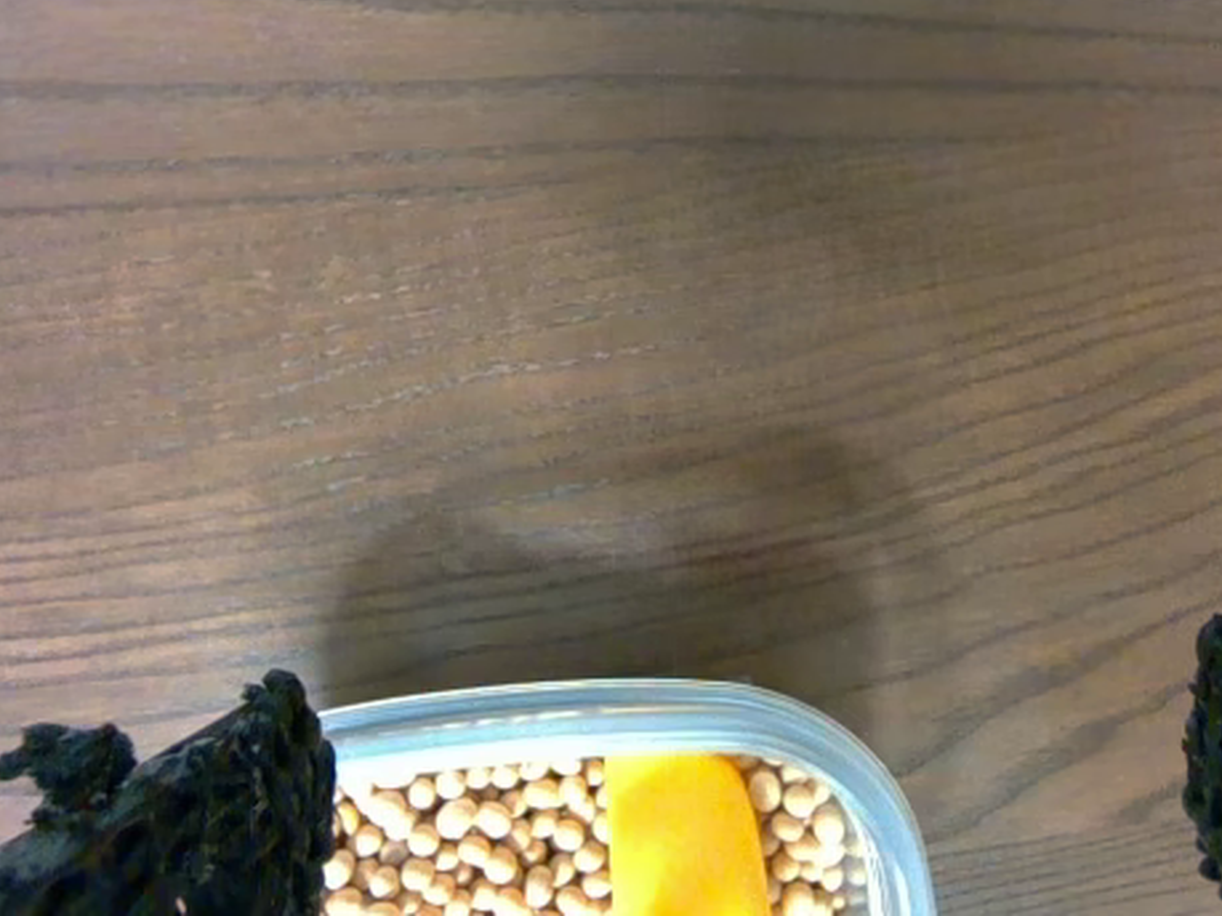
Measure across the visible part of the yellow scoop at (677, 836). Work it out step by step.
Real size ≈ 2.9 cm
Edge pixels: (613, 836), (757, 836)
Apparent size = 757 − 613 = 144 px
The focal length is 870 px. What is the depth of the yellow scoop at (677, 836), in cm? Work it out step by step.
Distance from the camera = focal length × real size ÷ apparent size = 870 × 2.9 ÷ 144 = 17.5 cm
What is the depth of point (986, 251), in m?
0.240
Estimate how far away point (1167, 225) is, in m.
0.244
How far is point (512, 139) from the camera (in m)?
0.232
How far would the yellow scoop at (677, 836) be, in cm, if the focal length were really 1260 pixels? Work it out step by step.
Distance from the camera = focal length × real size ÷ apparent size = 1260 × 2.9 ÷ 144 = 25.4 cm
